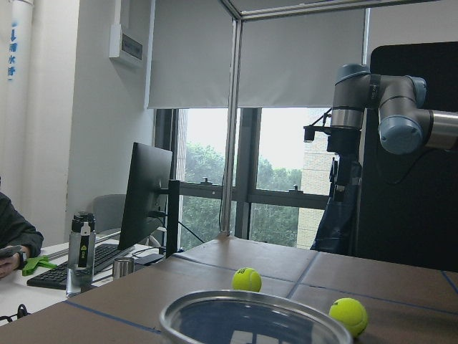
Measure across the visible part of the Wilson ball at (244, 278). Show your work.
Physical size ≈ 6.2 cm
Edge pixels: (233, 277), (260, 280)
Size in pixels = √((260 − 233)² + (280 − 277)²) = 27 px
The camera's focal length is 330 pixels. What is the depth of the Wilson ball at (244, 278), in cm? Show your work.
Distance = focal length × physical size / size in pixels = 330 × 6.2 / 27 = 75.8 cm
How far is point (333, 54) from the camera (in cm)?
239.1
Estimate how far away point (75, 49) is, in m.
2.131
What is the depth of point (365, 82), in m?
0.752
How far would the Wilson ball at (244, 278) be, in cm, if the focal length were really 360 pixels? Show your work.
Distance = focal length × physical size / size in pixels = 360 × 6.2 / 27 = 82.7 cm
